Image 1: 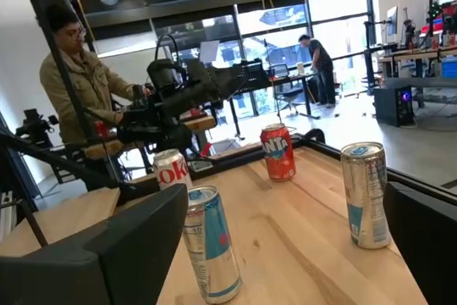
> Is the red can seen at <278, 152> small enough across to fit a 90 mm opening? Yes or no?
yes
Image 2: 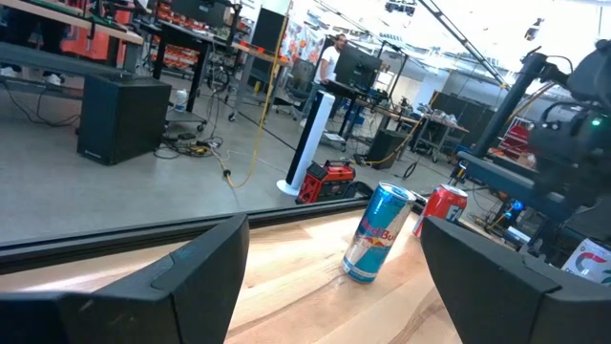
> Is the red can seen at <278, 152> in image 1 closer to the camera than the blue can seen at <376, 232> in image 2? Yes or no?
no
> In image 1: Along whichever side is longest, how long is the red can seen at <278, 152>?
~131 mm
